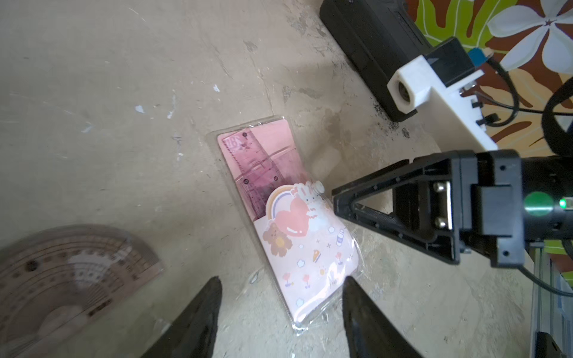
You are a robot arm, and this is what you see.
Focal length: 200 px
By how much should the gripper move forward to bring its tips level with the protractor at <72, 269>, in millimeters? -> I'd say 19 millimeters.
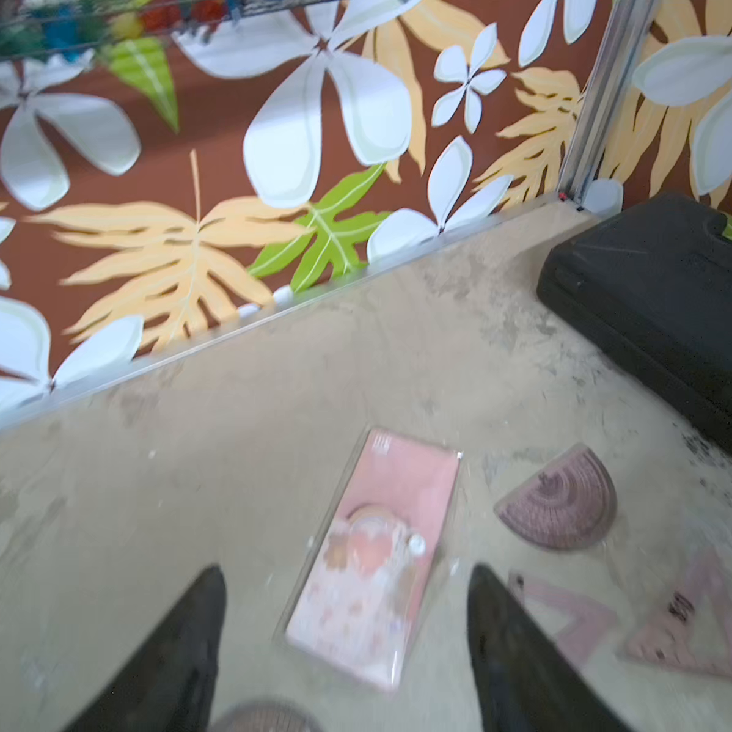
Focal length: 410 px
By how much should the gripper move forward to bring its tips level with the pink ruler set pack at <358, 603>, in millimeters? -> I'd say 120 millimeters.
